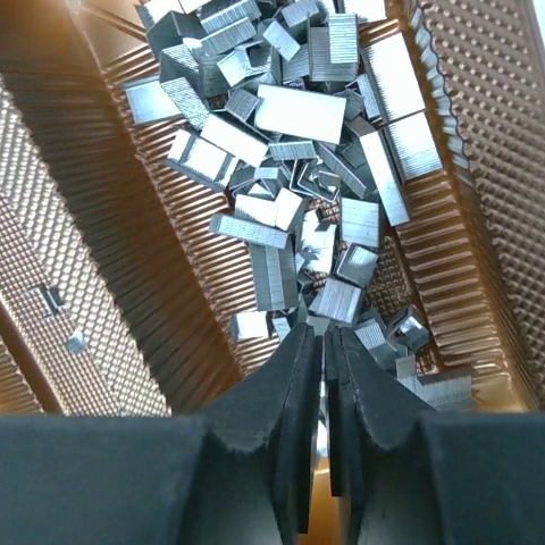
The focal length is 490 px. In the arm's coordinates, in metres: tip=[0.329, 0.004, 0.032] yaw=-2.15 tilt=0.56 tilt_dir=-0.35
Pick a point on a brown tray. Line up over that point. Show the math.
Brown tray: pixel (18, 199)
Where the gripper would land: (321, 332)
Offset right in the image ≈ -0.072 m
Offset up in the image ≈ 0.043 m
Image right, in the arm's axes = (cos(yaw), sin(yaw)) = (cos(-2.15), sin(-2.15)) = (-0.547, -0.837)
Image up, in the arm's axes = (-sin(yaw), cos(yaw)) = (0.837, -0.547)
Move = offset right × image right + offset up × image up = -0.072 × (-0.547, -0.837) + 0.043 × (0.837, -0.547) = (0.075, 0.037) m
Target = tip + move = (0.329, 0.004) + (0.075, 0.037) = (0.404, 0.041) m
Length of the move = √(0.075² + 0.037²) = 0.084 m
Lined up before moving (within 0.02 m)? 0.084 ≥ 0.02, so no
